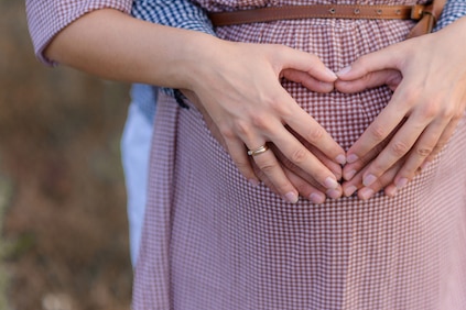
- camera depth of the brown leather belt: 1084mm
